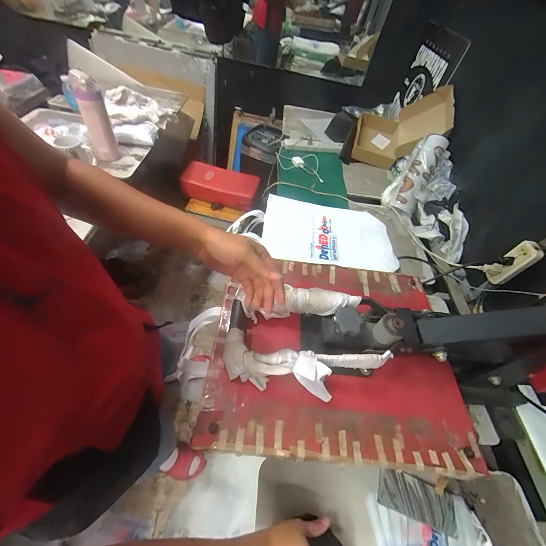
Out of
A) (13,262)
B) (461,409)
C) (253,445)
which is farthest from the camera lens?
(461,409)

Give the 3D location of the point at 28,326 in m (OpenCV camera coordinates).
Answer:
(-0.198, 0.043, 0.210)

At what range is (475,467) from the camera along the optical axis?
40.7 cm

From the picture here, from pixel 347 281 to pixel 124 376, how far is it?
47.8 centimetres

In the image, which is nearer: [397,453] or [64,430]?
[64,430]

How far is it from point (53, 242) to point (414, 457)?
1.835 feet

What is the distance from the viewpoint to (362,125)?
140.1cm

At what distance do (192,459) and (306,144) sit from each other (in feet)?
4.995

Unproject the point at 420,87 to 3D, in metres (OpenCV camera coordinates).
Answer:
(0.790, -0.995, 1.394)

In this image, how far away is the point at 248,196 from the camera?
1365mm

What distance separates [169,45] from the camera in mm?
1554

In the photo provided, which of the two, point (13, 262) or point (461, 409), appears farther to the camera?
point (461, 409)

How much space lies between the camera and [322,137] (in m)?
1.443

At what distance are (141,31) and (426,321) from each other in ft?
7.447

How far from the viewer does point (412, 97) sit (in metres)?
1.451

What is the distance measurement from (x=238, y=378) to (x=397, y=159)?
1.219m

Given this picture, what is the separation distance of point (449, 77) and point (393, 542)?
1659 mm

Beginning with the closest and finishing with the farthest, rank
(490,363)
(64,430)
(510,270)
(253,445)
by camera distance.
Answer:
1. (64,430)
2. (253,445)
3. (490,363)
4. (510,270)

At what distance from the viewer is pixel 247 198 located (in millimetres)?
1363

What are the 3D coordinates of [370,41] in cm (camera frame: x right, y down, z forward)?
(72.0, -171.5, 192.7)

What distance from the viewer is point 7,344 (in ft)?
0.634

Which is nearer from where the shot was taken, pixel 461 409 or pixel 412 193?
pixel 461 409

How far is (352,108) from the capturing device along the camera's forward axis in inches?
60.04
